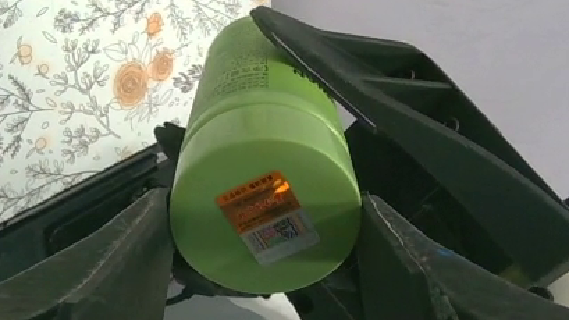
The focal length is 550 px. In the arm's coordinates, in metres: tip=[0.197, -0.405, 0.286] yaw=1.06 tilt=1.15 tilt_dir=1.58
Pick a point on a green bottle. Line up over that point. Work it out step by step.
Green bottle: at (263, 198)
Going straight down, the gripper lands at: (265, 207)
Gap right in the image ≈ -0.011 m
Gap up in the image ≈ 0.009 m
Image right, in the arm's axes = (cos(yaw), sin(yaw)) = (cos(1.06), sin(1.06)) = (0.489, 0.872)
Image up, in the arm's axes = (-sin(yaw), cos(yaw)) = (-0.872, 0.489)
Move = gap right * image right + gap up * image up = -0.011 * (0.489, 0.872) + 0.009 * (-0.872, 0.489) = (-0.013, -0.005) m
New position = tip + move = (0.197, -0.405) + (-0.013, -0.005) = (0.184, -0.410) m
Length of the move = sqrt((-0.013)^2 + (-0.005)^2) = 0.014 m
Lined up before the move (within 0.02 m)? 0.014 < 0.02, so yes
